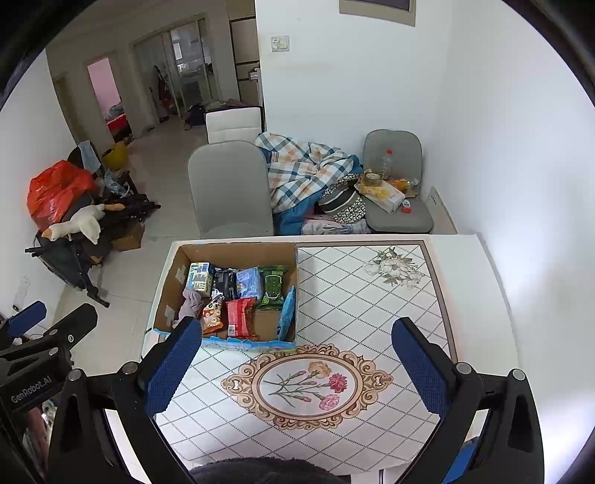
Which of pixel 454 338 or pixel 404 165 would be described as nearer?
pixel 454 338

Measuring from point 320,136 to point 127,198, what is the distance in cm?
170.5

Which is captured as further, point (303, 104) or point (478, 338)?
point (303, 104)

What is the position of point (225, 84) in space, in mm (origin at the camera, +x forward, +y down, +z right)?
(2902, -2754, -1147)

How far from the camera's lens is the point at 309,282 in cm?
61.6

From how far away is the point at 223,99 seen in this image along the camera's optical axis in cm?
311.8

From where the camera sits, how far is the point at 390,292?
0.586 meters

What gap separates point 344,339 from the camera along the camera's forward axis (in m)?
0.519

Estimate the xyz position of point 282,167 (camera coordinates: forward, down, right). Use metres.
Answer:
(1.139, -0.443, -0.067)

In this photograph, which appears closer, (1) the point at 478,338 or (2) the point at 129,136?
(1) the point at 478,338

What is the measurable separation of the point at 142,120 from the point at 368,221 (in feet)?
15.161

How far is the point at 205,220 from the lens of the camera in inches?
42.75

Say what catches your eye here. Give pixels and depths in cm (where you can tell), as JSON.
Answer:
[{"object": "cardboard box", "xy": [294, 261]}, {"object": "patterned table", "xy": [372, 305], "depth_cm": 56.6}, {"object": "floral medallion", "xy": [307, 384], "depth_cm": 45.8}, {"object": "red packet", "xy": [240, 317], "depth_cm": 51.2}, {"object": "green wipes pack", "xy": [272, 285], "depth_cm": 55.2}, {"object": "lilac cloth", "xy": [192, 300], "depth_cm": 51.7}]

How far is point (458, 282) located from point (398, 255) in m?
0.225

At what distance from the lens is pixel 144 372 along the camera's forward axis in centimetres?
6.4

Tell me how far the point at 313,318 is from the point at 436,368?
19.75 inches

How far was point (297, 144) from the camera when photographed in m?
1.204

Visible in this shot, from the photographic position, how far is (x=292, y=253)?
0.585 meters
